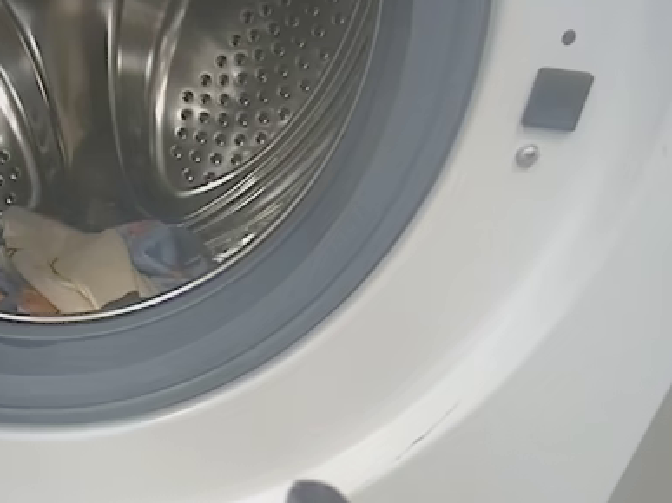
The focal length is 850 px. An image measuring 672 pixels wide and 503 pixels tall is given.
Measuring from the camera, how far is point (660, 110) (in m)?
0.36

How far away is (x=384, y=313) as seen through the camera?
15.18 inches

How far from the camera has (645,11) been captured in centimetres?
34.9

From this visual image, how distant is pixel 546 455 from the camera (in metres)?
0.42

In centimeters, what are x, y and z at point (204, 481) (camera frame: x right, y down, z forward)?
(-6.2, 11.1, 40.1)

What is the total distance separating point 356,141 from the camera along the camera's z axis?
0.37 m

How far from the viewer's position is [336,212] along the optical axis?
14.29 inches

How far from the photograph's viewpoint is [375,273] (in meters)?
0.38

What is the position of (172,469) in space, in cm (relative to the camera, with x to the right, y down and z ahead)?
(-7.6, 10.4, 39.4)

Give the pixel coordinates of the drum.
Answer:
[84, 82]

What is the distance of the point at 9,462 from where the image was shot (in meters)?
0.37
